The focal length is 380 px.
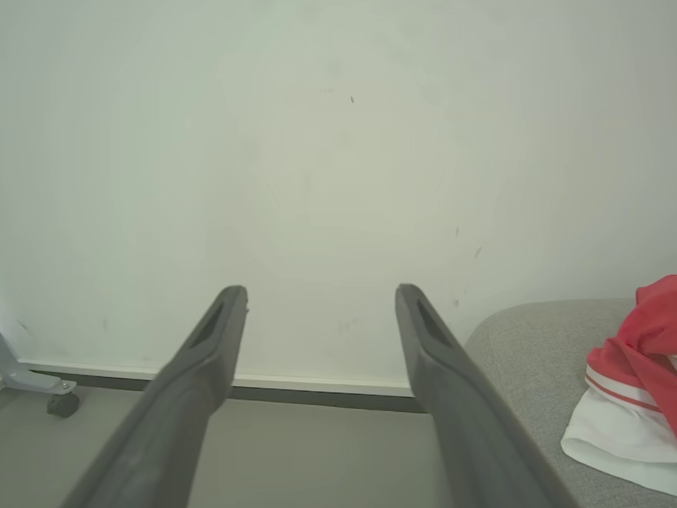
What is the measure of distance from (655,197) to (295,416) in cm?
71.5

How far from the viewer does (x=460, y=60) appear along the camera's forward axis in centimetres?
50.9

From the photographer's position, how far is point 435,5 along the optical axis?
494 mm

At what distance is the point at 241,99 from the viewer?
1.931 feet

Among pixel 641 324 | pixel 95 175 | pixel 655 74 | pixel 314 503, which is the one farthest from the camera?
pixel 95 175

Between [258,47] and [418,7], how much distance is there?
22.4cm

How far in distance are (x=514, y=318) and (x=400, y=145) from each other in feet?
0.95

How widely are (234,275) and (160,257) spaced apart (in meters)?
0.16

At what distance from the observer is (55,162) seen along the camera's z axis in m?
0.70

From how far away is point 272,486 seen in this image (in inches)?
24.46

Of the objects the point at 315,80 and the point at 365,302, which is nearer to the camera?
the point at 315,80

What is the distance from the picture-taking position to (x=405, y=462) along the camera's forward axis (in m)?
0.64

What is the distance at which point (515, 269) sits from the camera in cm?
58.9

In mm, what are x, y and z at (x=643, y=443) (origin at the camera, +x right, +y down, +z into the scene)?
(214, 132, 246)

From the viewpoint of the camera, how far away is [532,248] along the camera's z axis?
1.877 feet

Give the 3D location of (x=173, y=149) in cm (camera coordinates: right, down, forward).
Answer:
(-27.6, -17.5, 64.1)

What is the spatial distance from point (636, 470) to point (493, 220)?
1.281 ft

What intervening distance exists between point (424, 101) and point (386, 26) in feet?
0.35

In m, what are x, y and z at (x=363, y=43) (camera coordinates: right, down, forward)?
(0.034, -0.283, 0.527)

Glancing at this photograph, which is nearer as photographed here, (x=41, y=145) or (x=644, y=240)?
(x=644, y=240)

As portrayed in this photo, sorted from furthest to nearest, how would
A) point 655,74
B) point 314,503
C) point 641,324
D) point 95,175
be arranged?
point 95,175 > point 314,503 > point 655,74 > point 641,324

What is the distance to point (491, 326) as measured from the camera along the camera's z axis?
1.501 ft
